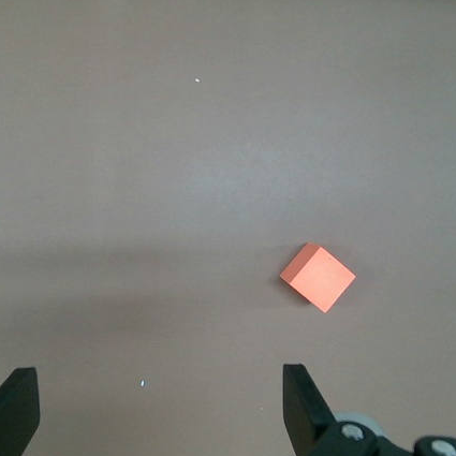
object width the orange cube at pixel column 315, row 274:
7 cm
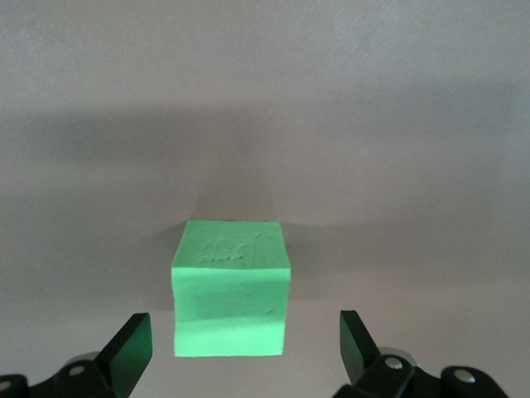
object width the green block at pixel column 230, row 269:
6 cm
